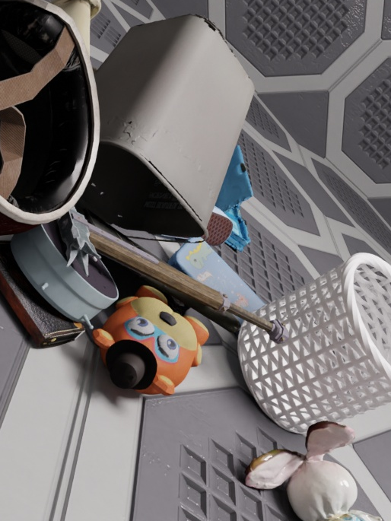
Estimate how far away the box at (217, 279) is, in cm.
103.2
